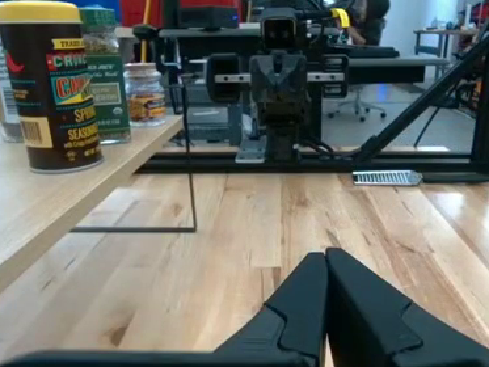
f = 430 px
The cap at <12, 12> sits 27 cm from the gripper's fingertips.
